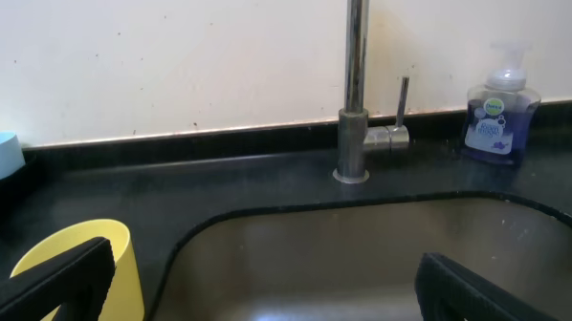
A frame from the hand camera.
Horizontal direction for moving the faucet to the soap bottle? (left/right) Right
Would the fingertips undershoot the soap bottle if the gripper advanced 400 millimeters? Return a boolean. False
